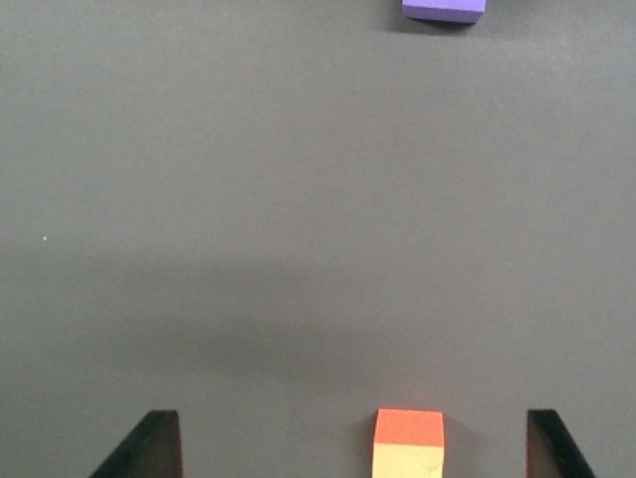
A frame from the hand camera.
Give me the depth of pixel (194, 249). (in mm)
From the viewpoint of this photo, pixel (194, 249) is 554 millimetres away.
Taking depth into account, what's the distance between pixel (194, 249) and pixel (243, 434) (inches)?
Measured point to point, pixel (194, 249) and pixel (243, 434) are 7.3 inches apart.
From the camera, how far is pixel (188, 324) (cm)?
The range from the camera to pixel (188, 324) is 57.0 centimetres.
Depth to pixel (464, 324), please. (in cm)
Relative to the camera, pixel (464, 324) sits at a depth of 52.5 centimetres.
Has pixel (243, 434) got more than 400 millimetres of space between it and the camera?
Yes
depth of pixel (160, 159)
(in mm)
Looking through the camera, pixel (160, 159) is about 541 millimetres away.
